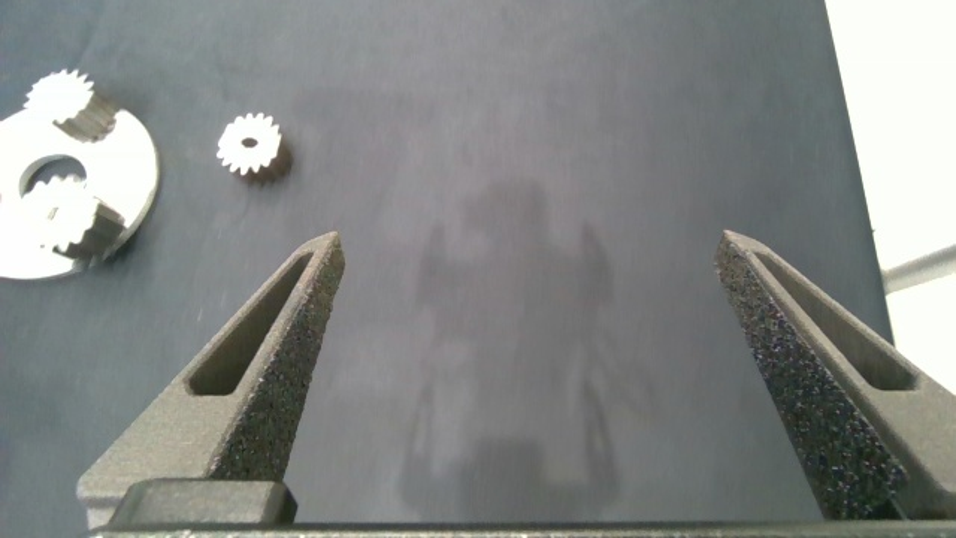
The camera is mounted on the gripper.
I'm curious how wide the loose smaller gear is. About 0.042 m.
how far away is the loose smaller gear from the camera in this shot About 0.340 m.
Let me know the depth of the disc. About 0.350 m.
